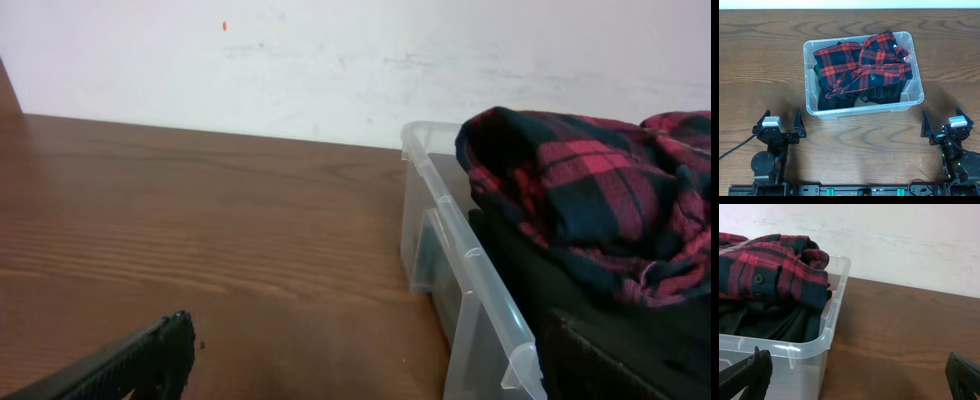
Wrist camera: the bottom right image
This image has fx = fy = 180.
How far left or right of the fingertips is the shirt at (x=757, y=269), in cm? 11.4 cm to the left
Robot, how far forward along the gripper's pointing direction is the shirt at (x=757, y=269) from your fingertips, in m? 0.120 m
